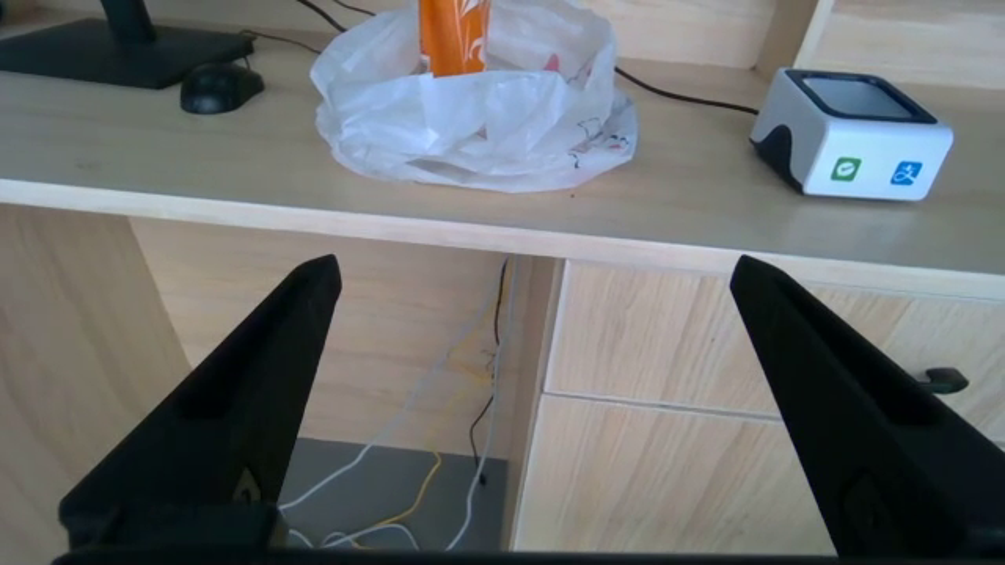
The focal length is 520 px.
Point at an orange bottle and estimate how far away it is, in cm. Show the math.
Location: (456, 57)
Endpoints: (421, 38), (486, 38)
Span in the image = 486 − 421 = 65 px
Actual span ≈ 5.5 cm
Distance = focal length × actual span ÷ span in the image = 520 × 5.5 ÷ 65 = 44.0 cm
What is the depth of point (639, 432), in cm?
44.4
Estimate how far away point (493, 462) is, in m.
1.242
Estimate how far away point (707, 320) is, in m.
0.366
